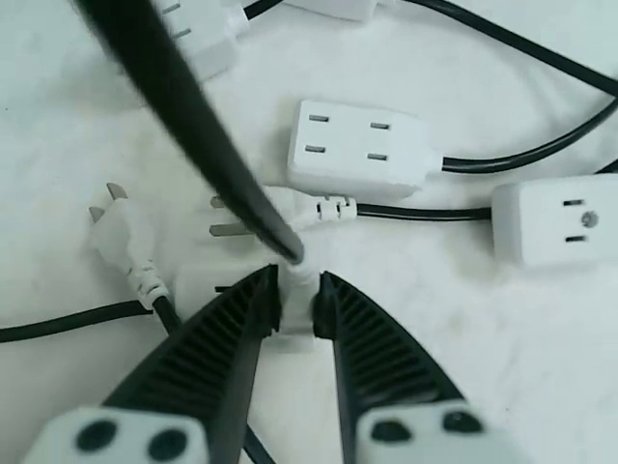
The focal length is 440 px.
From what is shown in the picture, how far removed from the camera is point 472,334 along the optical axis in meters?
0.161

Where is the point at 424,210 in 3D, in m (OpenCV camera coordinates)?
(0.046, -0.006, 0.167)

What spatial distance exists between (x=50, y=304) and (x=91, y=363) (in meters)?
0.028

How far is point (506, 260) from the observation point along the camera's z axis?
0.528 feet

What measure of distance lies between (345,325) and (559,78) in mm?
141

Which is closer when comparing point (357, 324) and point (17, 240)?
point (357, 324)

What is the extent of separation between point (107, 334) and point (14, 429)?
47mm

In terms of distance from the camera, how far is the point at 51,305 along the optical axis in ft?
0.543

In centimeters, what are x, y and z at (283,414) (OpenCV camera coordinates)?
(-0.7, 6.7, 15.6)

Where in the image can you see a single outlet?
(555, 223)

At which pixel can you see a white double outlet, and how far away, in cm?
[357,150], 16.1 cm

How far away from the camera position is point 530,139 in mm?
173

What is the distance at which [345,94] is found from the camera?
0.579 feet

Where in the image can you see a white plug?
(293, 307)

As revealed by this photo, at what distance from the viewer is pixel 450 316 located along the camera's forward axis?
0.533 feet

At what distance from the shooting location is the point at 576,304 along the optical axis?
161mm

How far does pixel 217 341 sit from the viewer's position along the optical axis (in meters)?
0.103

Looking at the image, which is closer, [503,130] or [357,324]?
[357,324]

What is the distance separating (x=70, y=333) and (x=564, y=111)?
0.209 m
